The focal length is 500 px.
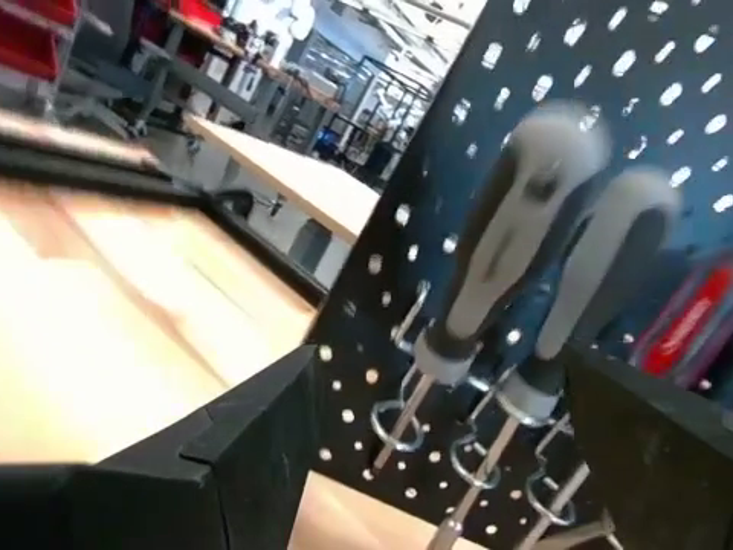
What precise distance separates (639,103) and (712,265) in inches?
3.26

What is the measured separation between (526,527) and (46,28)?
3.541 meters

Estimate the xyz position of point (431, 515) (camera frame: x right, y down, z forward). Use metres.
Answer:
(0.036, 0.133, 0.268)

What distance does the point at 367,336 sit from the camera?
0.237m

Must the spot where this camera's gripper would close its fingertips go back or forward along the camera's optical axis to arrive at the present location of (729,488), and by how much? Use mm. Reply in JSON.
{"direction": "back", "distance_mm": 50}

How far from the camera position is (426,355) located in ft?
0.638

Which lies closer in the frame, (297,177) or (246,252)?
(246,252)

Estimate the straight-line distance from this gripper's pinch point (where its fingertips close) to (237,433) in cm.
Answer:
5.4

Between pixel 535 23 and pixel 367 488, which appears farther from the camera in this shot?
pixel 367 488

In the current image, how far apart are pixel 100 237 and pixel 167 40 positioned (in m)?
3.685

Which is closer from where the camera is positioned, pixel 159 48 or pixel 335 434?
pixel 335 434

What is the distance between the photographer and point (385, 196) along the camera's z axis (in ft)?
0.727

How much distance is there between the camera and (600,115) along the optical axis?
0.691ft

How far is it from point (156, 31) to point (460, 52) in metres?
3.934

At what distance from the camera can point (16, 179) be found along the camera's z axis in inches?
17.05

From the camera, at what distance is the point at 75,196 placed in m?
0.468

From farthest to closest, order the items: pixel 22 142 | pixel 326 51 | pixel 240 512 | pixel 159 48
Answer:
pixel 326 51 → pixel 159 48 → pixel 22 142 → pixel 240 512

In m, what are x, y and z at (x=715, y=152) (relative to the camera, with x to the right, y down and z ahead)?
(0.158, -0.055, 0.212)

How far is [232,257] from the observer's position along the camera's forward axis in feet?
1.729

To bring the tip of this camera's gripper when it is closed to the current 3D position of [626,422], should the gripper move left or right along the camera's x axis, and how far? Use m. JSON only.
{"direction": "right", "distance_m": 0.027}

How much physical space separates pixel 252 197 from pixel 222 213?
0.231ft

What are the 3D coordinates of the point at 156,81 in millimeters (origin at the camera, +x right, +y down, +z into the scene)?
(-1449, -1338, 3482)

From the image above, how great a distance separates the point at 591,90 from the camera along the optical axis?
8.20 inches

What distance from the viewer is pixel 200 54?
3.600 m

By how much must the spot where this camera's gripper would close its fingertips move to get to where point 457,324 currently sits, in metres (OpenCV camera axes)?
(0.018, 0.000, 0.077)

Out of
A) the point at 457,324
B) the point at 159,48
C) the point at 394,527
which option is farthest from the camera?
the point at 159,48

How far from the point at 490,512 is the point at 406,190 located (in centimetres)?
18.2
